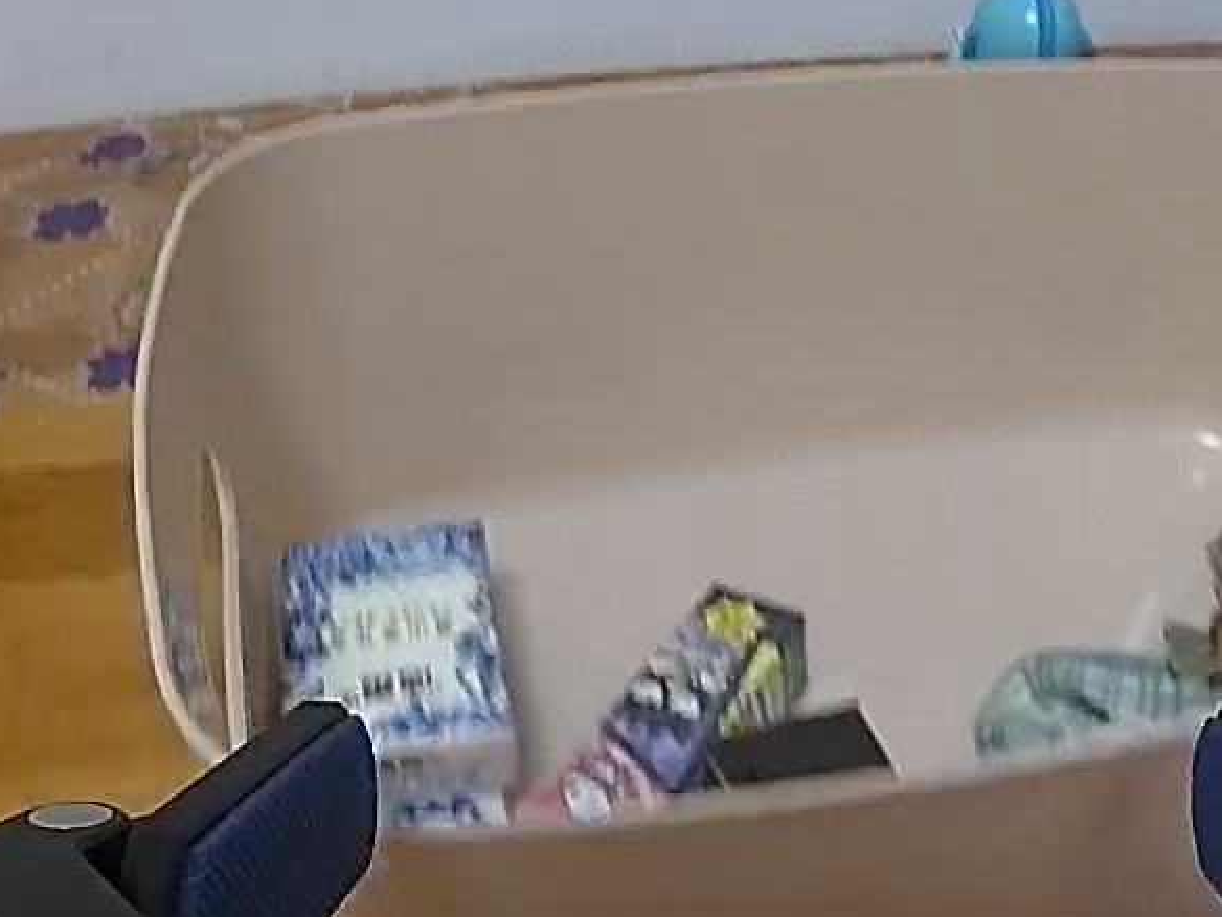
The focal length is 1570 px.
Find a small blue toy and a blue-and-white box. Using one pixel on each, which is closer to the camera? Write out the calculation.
Small blue toy: at (1024, 17), depth ≈ 58.3 cm
Blue-and-white box: at (392, 641), depth ≈ 31.3 cm
Depths: 31.3 < 58.3
Answer: blue-and-white box
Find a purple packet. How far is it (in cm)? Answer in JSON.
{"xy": [687, 702], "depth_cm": 32.4}
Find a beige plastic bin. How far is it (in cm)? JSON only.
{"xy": [957, 97], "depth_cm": 37.8}
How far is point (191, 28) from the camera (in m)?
0.585
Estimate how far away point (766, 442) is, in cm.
41.4
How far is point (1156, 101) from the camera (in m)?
0.394
